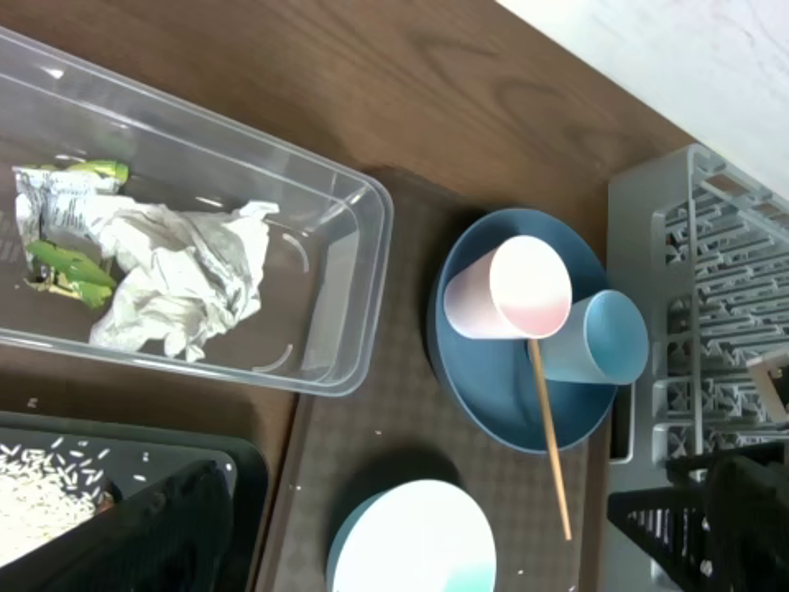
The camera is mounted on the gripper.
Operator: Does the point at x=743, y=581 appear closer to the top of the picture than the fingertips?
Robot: No.
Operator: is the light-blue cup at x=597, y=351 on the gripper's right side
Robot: Yes.
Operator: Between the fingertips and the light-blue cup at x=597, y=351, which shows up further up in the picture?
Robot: The light-blue cup at x=597, y=351.
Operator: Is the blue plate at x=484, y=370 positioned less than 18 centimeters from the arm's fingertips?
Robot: No.
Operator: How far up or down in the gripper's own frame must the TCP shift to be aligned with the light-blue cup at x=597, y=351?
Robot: Down 16.7 centimeters.
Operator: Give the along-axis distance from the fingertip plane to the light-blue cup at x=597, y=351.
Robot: About 31.6 centimeters.
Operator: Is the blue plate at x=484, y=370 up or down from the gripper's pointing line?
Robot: Down.
